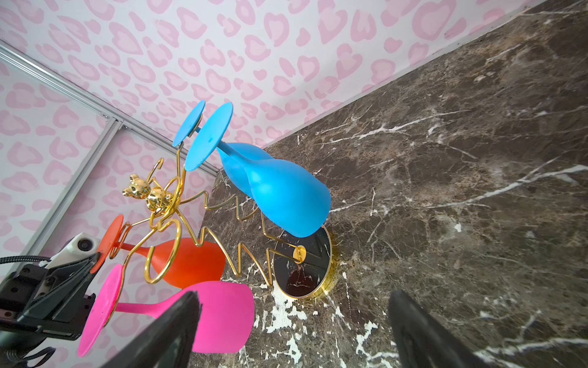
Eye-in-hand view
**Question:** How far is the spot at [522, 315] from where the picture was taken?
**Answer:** ~227 mm

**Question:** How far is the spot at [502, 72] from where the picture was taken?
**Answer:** ~341 mm

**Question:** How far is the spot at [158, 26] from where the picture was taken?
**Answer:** ~491 mm

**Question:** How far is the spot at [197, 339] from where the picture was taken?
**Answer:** ~244 mm

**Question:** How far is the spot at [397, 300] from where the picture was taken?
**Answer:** ~84 mm

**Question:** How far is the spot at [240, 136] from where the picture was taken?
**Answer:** ~776 mm

